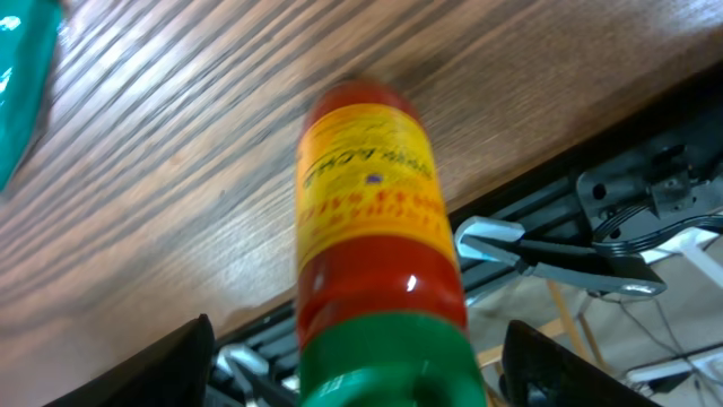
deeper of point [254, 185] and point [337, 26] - point [254, 185]
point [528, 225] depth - 22 cm
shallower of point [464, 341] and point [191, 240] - point [464, 341]
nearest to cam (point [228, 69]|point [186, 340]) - point [186, 340]
